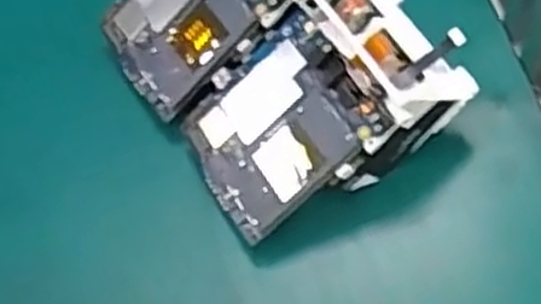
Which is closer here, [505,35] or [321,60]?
[321,60]

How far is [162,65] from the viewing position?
41.1cm

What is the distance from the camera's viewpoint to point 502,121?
0.40 meters

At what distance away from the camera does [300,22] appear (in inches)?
15.05

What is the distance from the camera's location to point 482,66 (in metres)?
0.41

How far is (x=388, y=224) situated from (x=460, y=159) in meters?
0.04

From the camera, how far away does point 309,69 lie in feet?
1.22

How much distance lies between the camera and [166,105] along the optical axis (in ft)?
1.34

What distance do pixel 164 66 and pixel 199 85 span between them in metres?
0.02

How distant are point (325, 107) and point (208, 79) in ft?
0.20

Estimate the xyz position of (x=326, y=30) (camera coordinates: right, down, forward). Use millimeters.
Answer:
(24, -53, 390)

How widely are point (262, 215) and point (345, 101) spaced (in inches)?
2.27

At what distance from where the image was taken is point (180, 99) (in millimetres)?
405

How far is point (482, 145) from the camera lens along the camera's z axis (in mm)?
399

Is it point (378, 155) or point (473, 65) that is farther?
point (473, 65)

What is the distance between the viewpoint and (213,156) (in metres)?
0.39

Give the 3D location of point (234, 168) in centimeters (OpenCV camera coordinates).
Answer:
(-1.5, 0.7, 38.5)

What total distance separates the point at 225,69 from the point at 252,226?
71 mm

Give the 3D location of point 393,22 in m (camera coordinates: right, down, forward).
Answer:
(0.054, -0.057, 0.390)

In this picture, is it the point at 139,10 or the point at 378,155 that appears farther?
the point at 139,10

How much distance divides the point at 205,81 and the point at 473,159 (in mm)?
125
